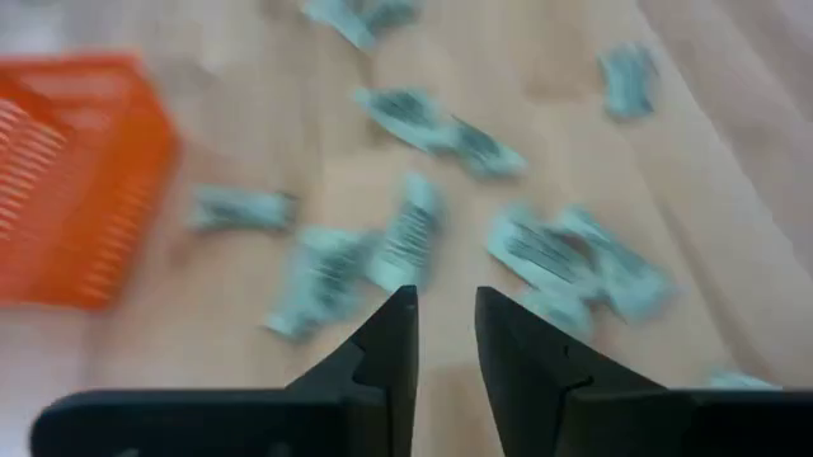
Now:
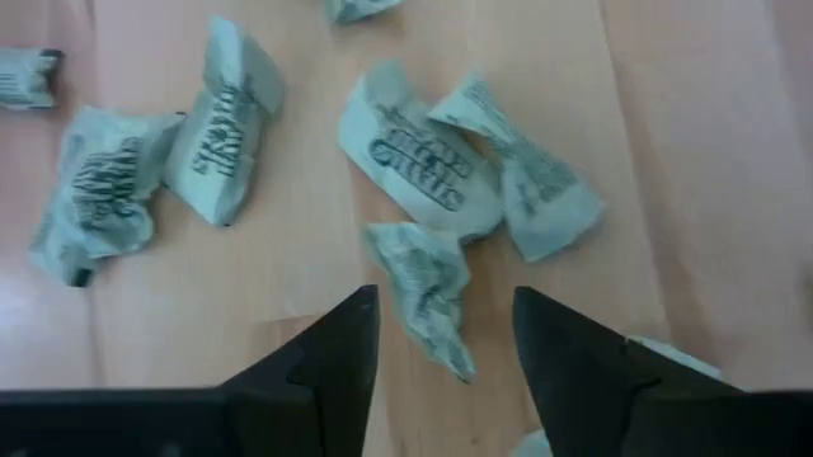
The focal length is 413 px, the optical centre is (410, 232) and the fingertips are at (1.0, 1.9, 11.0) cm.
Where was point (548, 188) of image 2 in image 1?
[634, 270]
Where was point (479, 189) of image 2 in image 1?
[586, 272]
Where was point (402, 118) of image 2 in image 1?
[528, 229]
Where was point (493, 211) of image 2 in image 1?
[597, 285]
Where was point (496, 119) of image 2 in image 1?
[595, 228]
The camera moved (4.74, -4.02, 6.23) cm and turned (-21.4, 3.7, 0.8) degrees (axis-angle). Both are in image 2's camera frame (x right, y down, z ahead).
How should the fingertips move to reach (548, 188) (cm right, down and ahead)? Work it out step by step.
Match in image 1: (634, 270)
Lens distortion: small
Corrected for the turn = (634, 270) rotated by (21.4, -3.7, -0.8) degrees = (607, 111)
Disparity in y = 111 - 188 = -77 px
Pixels from centre = 111 - 232 = -121 px
Depth = (focal length × move down - pixels from centre × move ahead) / disparity = (413 × (-4.02) - (-121) × 6.23) / (-77) = (-1660.26 - (-753.83)) / (-77) = -906.43 / (-77) = 11.8 cm
Right of the camera = (x - centre x) × depth / focal length = (548 - 410) × 11.8 / 413 = 3.9 cm
Down from the camera = (y - centre y) × depth / focal length = (188 - 232) × 11.8 / 413 = -1.3 cm
Offset = (right, down, depth) - fingertips = (3.9, -1.3, 11.8) - (1.0, 1.9, 11.0) = (2.9, -3.2, 0.8) cm
Is that point where the fingertips would close? no
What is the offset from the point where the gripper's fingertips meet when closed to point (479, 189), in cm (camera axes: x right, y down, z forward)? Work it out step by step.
Match in image 1: (586, 272)
Lens distortion: small
Corrected for the turn = (586, 272) rotated by (21.4, -3.7, -0.8) degrees = (560, 113)
Disparity in x = 560 - 479 = 81 px
Pixels from centre = 560 - 410 = 150 px
Depth = (focal length × move right - pixels from centre × move ahead) / disparity = (413 × 4.74 - 150 × 6.23) / 81 = (1957.62 - 934.5) / 81 = 1023.12 / 81 = 12.6 cm
Right of the camera = (x - centre x) × depth / focal length = (479 - 410) × 12.6 / 413 = 2.1 cm
Down from the camera = (y - centre y) × depth / focal length = (189 - 232) × 12.6 / 413 = -1.3 cm
Offset = (right, down, depth) - fingertips = (2.1, -1.3, 12.6) - (1.0, 1.9, 11.0) = (1.1, -3.2, 1.6) cm
Is that point where the fingertips would close? no
